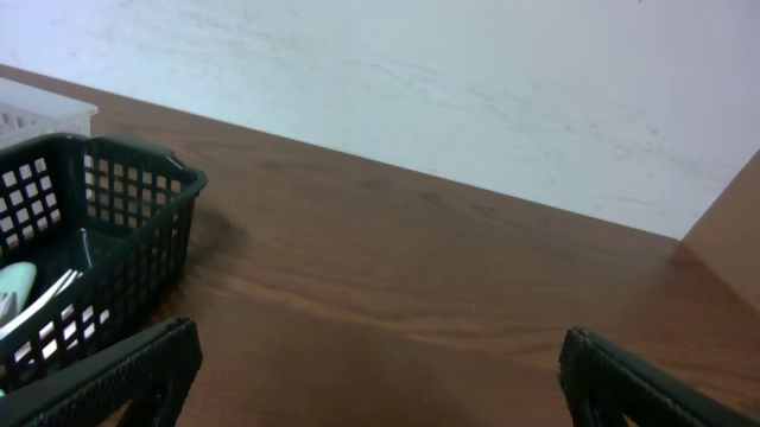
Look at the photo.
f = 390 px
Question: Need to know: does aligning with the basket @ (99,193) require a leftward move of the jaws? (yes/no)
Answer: yes

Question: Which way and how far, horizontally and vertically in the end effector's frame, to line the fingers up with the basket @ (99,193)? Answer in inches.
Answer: 9.0 to the left, 1.8 down

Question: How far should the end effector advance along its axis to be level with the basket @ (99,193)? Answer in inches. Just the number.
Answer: 8.6

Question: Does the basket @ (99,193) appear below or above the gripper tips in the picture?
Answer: above

